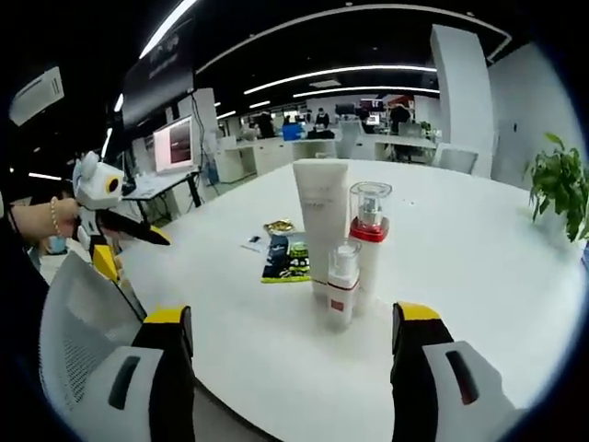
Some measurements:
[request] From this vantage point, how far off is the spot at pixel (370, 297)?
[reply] About 0.214m
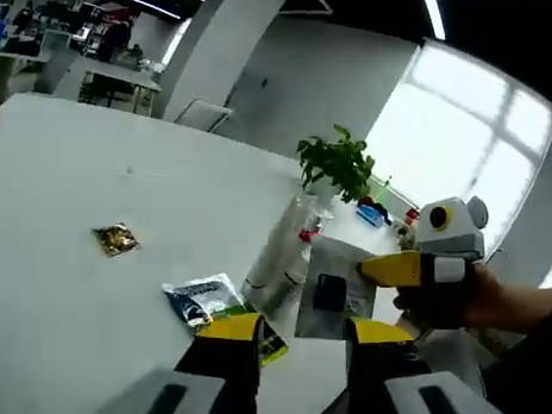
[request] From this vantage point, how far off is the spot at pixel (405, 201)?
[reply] About 2.245m
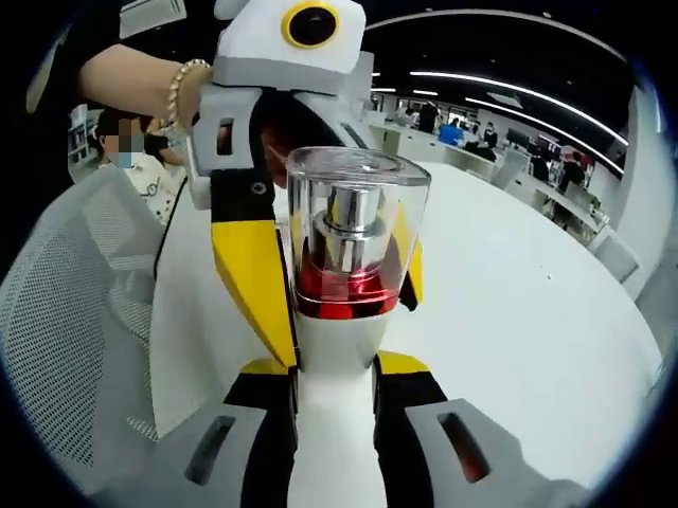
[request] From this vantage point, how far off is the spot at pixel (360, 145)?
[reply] About 0.111m
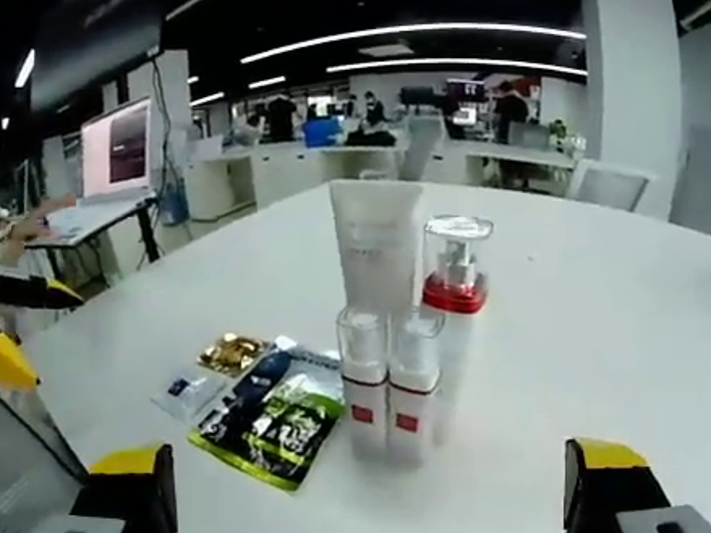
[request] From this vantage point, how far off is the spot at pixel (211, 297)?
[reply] About 0.492m
